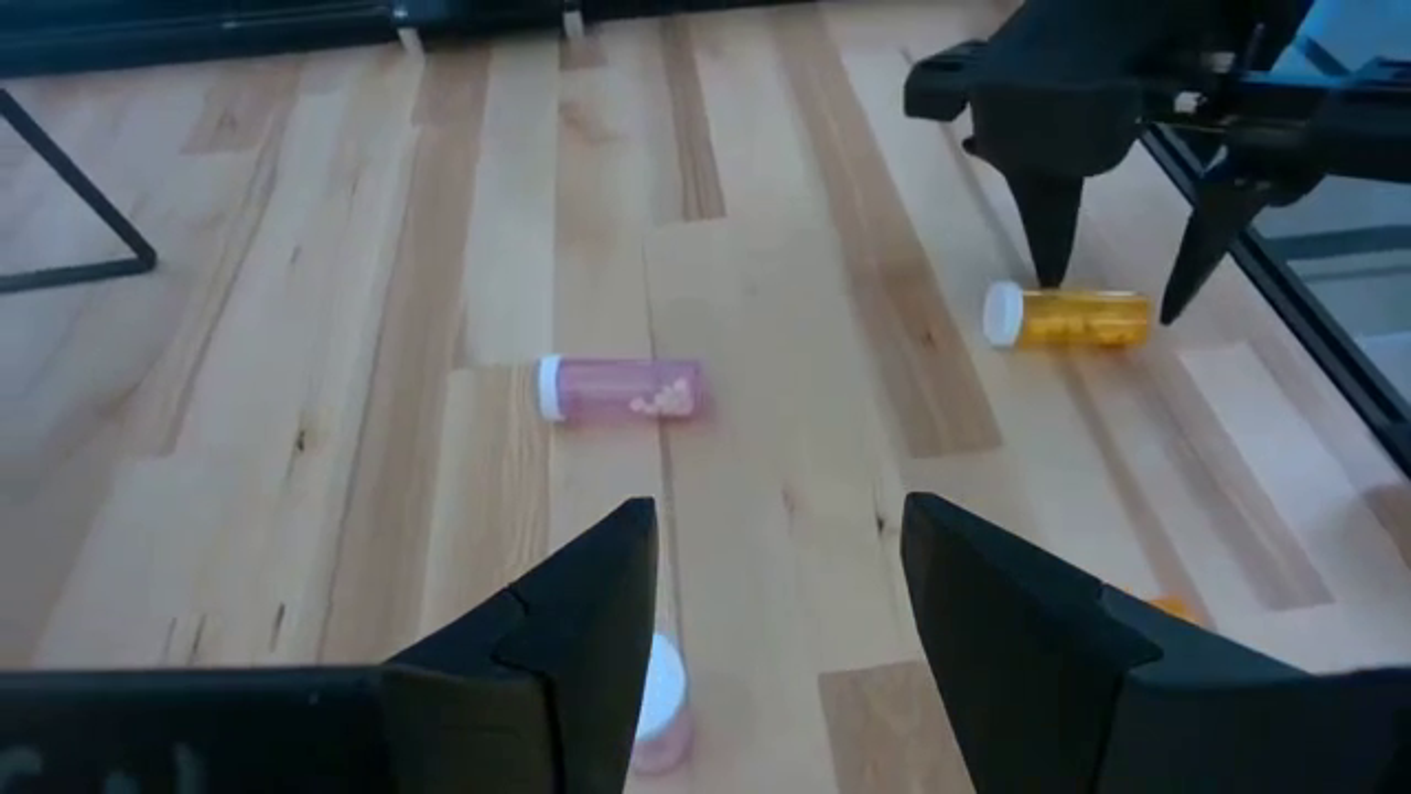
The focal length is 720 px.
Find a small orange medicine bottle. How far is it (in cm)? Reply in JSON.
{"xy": [1030, 316], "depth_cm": 29.8}
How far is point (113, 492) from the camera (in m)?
0.279
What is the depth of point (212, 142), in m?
0.421
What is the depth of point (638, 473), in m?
0.276
